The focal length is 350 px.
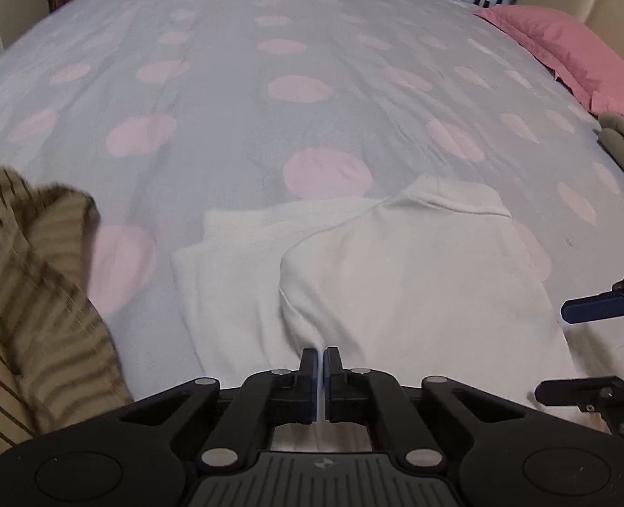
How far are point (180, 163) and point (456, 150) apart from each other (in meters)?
0.277

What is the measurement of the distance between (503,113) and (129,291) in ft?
1.745

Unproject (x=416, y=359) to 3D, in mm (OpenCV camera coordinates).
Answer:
(59, 60, 185)

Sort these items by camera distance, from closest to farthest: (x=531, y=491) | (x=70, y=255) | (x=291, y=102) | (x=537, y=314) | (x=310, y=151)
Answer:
(x=531, y=491)
(x=70, y=255)
(x=537, y=314)
(x=310, y=151)
(x=291, y=102)

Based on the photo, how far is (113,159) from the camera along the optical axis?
0.889ft

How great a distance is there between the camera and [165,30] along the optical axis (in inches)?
18.91

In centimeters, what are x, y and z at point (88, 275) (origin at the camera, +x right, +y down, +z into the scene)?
(-15.3, 1.3, 20.3)

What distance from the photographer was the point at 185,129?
0.994 ft

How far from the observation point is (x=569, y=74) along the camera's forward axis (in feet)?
2.248

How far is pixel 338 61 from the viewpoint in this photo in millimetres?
439

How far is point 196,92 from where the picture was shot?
0.348 meters

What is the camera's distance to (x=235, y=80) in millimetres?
371

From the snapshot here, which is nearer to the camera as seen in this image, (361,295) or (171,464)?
(171,464)

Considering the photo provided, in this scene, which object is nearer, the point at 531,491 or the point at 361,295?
the point at 531,491

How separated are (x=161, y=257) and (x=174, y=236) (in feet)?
0.064

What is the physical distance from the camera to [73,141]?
284 mm

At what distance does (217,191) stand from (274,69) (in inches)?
9.21

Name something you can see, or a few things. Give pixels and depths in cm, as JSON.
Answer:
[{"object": "white garment", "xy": [414, 279], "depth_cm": 21.5}]
